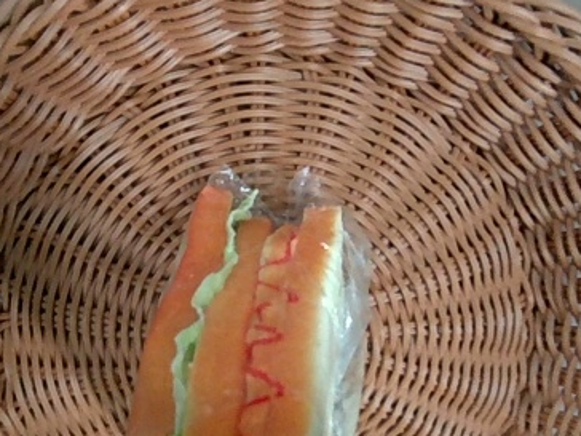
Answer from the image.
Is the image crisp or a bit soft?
The image is a bit soft and grainy, but the main things in it are still easy to make out.
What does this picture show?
It shows filled bread rolls in clear plastic wrapping inside a brown woven basket.
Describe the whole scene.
A brown woven basket fills the view, with its strands curving around in rings. At the bottom, long orange-brown bread rolls in clear plastic run off the edge of the picture. A wavy green strip like lettuce and a red squiggle like ketchup show along them.
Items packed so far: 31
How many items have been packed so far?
31 items
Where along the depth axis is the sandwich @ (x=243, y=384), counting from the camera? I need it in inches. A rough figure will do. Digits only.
6
